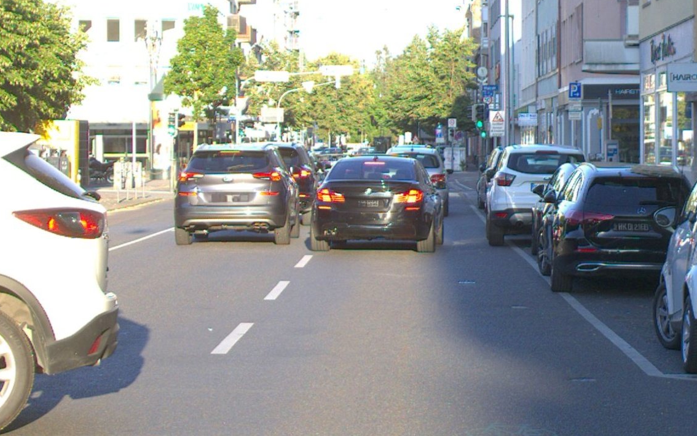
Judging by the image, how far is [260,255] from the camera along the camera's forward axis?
103ft

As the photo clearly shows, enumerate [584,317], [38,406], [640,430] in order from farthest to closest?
[584,317] → [640,430] → [38,406]

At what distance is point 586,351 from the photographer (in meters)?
17.1

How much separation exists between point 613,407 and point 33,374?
387 cm

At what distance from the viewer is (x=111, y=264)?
11375mm

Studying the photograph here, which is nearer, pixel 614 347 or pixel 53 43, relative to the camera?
pixel 614 347

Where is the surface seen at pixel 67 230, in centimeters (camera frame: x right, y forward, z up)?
(-149, 1128, -6)

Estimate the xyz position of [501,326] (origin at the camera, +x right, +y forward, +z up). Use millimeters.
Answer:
(1421, 19609, -1003)

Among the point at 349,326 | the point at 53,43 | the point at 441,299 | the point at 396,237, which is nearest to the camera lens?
the point at 349,326

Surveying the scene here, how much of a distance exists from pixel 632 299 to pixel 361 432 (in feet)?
37.8

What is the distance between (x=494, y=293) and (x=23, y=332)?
13140 millimetres

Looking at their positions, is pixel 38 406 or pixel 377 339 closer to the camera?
pixel 38 406

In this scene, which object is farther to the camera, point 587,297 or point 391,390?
point 587,297

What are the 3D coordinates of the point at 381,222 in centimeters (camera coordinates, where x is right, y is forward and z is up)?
(49, 3099, -7)

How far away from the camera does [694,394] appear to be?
1403cm

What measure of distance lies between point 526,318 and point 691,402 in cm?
680

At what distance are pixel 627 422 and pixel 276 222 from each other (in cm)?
2141

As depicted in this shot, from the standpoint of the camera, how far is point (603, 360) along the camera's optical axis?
643 inches

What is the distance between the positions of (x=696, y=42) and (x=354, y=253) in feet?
65.6

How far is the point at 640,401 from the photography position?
44.6 feet

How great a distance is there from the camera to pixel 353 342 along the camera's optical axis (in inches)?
698

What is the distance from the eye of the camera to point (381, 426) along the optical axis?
12232 mm

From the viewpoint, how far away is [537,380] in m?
14.8
